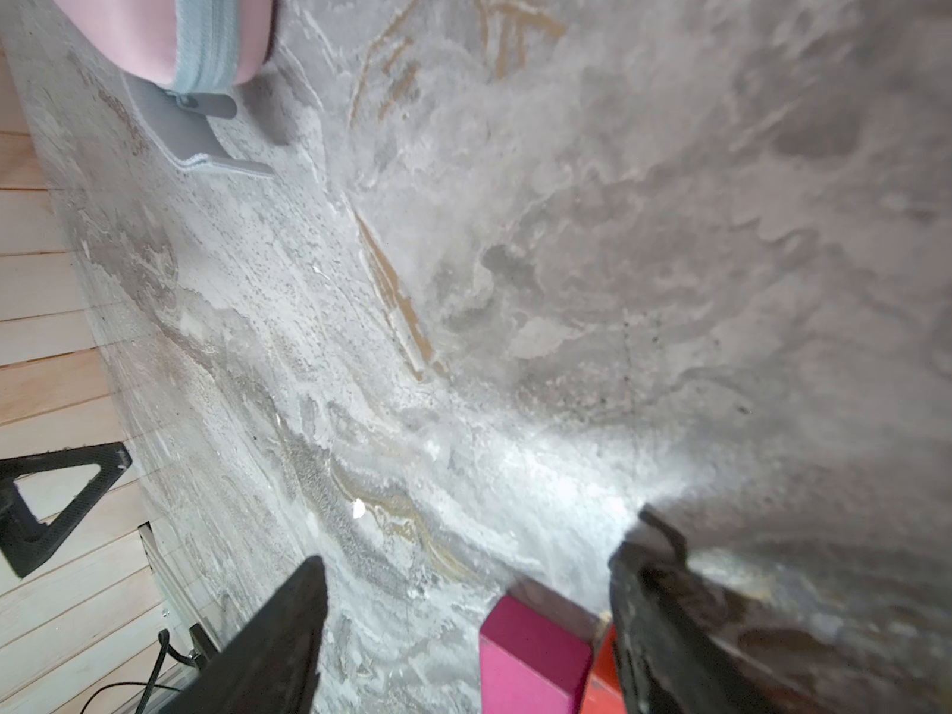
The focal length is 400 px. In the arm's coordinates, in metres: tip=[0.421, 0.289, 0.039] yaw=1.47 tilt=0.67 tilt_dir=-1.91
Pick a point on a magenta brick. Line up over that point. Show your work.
Magenta brick: pixel (535, 660)
Where the gripper would land: (528, 519)
Error right in the picture ≈ 0.011 m
Error up in the picture ≈ -0.030 m
Picture right, in the arm's axes = (cos(yaw), sin(yaw)) = (cos(1.47), sin(1.47)) = (0.101, 0.995)
Picture up, in the arm's axes = (-sin(yaw), cos(yaw)) = (-0.995, 0.101)
Move = error right * picture right + error up * picture up = 0.011 * (0.101, 0.995) + (-0.030) * (-0.995, 0.101) = (0.031, 0.008) m
Target = tip + move = (0.421, 0.289) + (0.031, 0.008) = (0.452, 0.297) m
Distance to move = sqrt(0.031^2 + 0.008^2) = 0.032 m
Lined up already (within 0.02 m)? 0.032 >= 0.02, so no
